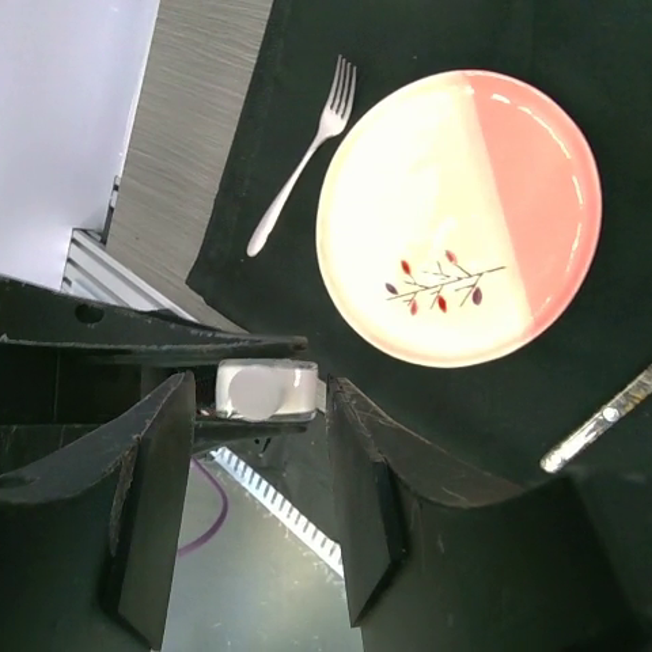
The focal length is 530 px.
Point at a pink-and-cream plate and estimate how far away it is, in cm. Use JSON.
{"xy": [462, 204], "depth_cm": 37.5}
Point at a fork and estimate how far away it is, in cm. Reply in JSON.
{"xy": [338, 107], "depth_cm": 43.6}
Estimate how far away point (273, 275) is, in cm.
49.5
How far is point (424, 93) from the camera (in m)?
0.382
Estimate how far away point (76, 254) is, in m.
0.719
